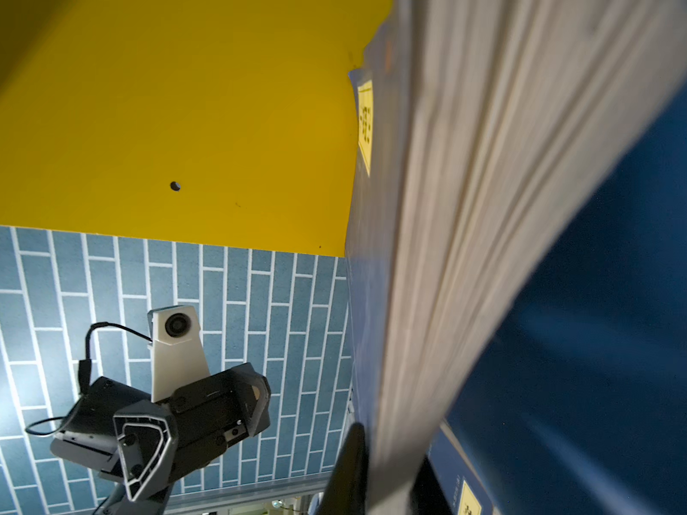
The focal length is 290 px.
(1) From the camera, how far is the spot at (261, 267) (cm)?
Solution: 58.3
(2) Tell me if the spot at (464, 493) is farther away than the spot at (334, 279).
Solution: no
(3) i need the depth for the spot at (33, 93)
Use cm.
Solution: 18.3
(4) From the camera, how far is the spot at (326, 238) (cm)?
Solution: 23.9
